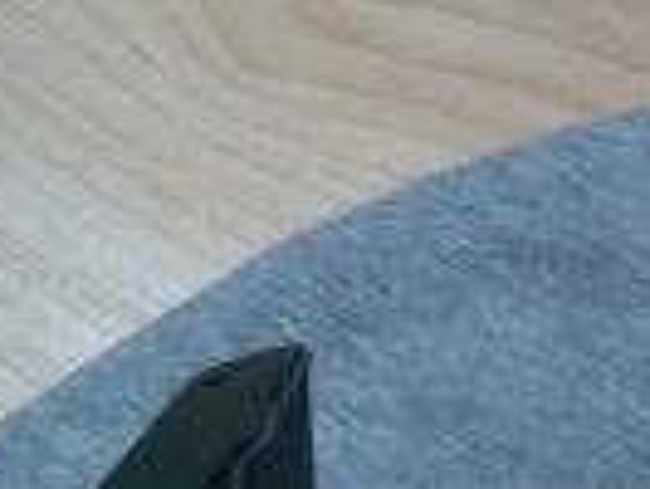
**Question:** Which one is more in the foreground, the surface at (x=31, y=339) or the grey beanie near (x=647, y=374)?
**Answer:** the grey beanie near (x=647, y=374)

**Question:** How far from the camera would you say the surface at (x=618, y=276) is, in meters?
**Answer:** 0.155 m

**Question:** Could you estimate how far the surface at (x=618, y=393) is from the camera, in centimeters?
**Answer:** 14.5 cm

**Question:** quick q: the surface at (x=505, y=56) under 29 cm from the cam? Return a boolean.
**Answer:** true

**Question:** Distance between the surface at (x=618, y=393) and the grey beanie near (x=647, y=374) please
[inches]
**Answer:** 0.2 in

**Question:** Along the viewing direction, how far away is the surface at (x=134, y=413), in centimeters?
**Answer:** 15.4 cm

